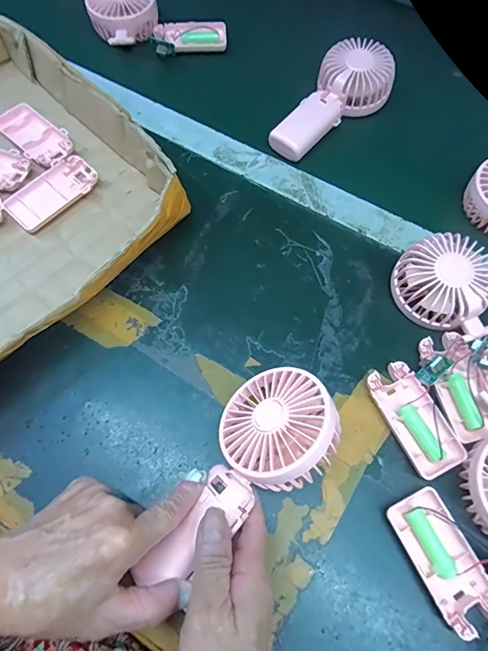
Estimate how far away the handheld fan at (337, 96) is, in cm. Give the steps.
Edge pixels: (379, 42), (294, 163)
True size: about 16.8 cm
Apparent size = sqrt((379 - 294)^2 + (163 - 42)^2) = 148 px
Focal length: about 420 px
Depth = focal length * true size / apparent size = 420 * 16.8 / 148 = 47.7 cm
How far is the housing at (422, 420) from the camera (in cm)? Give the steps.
Edge pixels: (374, 370), (439, 475)
True size: about 10.6 cm
Apparent size = sqrt((439 - 374)^2 + (475 - 370)^2) = 123 px
Depth = focal length * true size / apparent size = 420 * 10.6 / 123 = 36.2 cm
